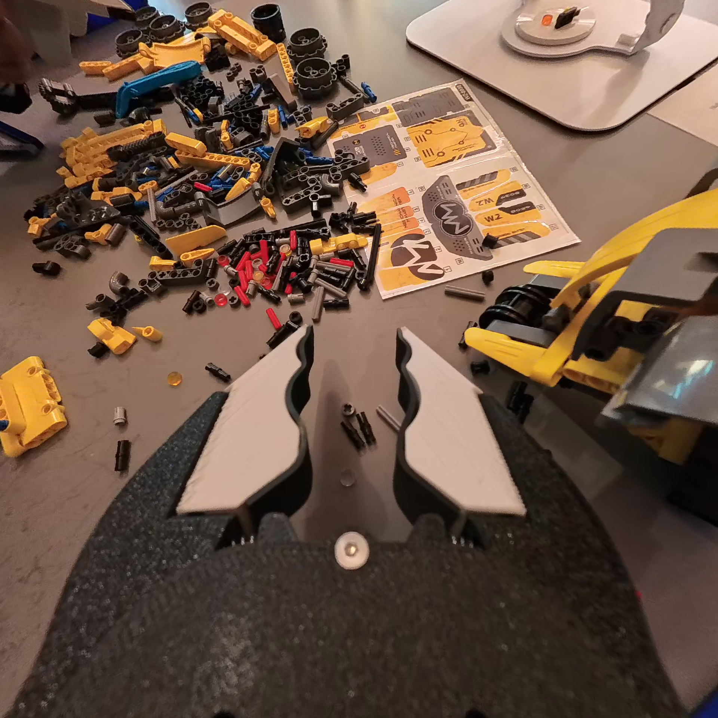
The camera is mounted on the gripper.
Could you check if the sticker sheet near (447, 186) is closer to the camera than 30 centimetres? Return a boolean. True
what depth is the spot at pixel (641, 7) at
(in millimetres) From the viewpoint of this photo, the spot at pixel (641, 7) is 261 millimetres away.
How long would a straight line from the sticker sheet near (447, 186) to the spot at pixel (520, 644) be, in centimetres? Straight-line distance, the sticker sheet near (447, 186) to the spot at pixel (520, 644): 24.4 centimetres.
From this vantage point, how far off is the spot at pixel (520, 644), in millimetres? The spot at pixel (520, 644) appears at a camera distance of 42 millimetres.
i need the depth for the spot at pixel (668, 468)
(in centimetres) From the lens, the spot at pixel (668, 468) is about 13.8 centimetres away.
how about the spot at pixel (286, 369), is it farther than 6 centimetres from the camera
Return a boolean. True
